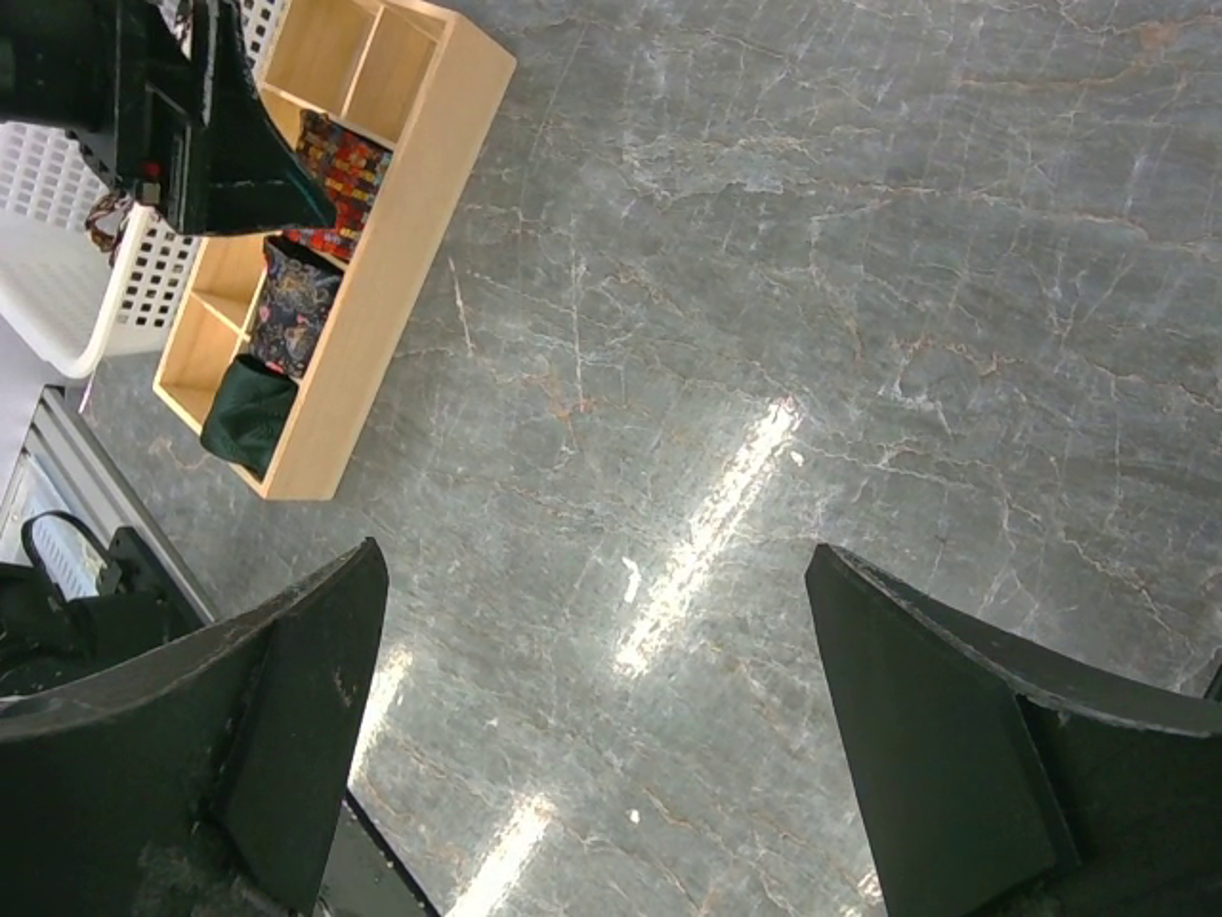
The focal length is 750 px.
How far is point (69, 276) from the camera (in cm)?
60.9
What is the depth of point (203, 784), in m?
0.08
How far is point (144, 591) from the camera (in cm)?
61.2
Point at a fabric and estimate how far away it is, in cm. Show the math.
Pixel: (298, 295)
Opposite edges: (263, 360), (307, 251)
Size in the image = √((307 - 263)² + (360 - 251)²) = 118 px
Physical size ≈ 7.2 cm
Distance = focal length × physical size / size in the image = 750 × 7.2 / 118 = 45.8 cm
